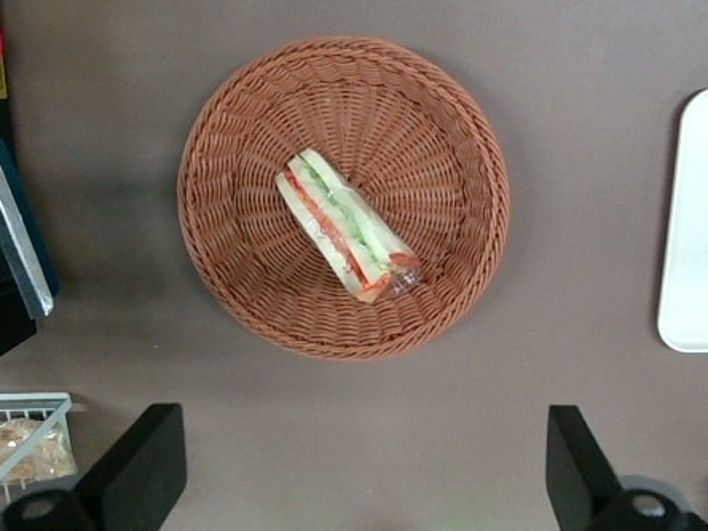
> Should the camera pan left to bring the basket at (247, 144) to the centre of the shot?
Yes
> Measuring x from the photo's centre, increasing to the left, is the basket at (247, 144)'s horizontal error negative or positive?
Positive
